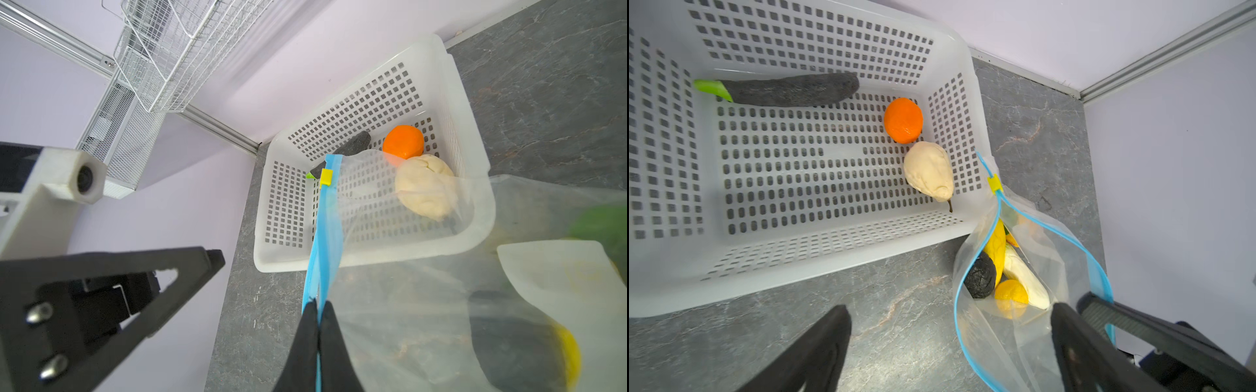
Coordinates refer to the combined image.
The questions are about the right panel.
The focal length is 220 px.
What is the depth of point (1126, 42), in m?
0.517
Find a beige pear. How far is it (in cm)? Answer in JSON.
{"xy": [929, 171], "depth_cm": 29.9}
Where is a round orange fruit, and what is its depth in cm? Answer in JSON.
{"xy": [903, 120], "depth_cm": 31.3}
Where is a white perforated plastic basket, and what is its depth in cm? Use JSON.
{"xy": [799, 271], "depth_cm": 18.8}
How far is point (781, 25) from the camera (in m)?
0.239
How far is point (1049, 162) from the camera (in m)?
0.547
